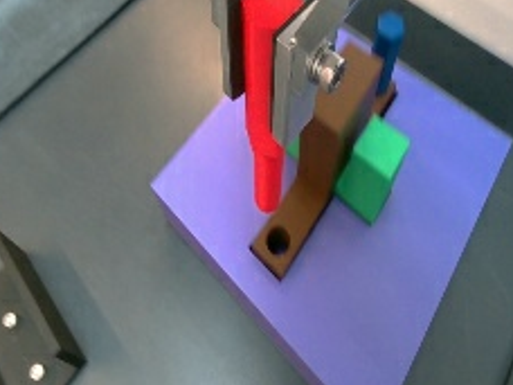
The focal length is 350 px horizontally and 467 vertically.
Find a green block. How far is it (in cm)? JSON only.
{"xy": [365, 183], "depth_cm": 26.3}
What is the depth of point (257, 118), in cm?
14.9
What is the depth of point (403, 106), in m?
0.332
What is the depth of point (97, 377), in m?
0.308
